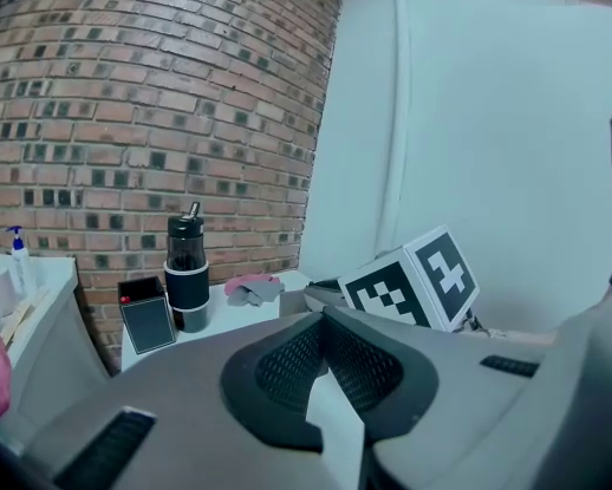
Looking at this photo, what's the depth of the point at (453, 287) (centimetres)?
9.9 centimetres
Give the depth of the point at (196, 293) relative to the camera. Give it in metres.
0.336 metres
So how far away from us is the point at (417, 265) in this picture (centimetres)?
9.6 centimetres
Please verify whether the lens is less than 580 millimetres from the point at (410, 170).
yes
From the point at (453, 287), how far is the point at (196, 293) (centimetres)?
40.6 centimetres
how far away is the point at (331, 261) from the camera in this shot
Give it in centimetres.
68.1 centimetres
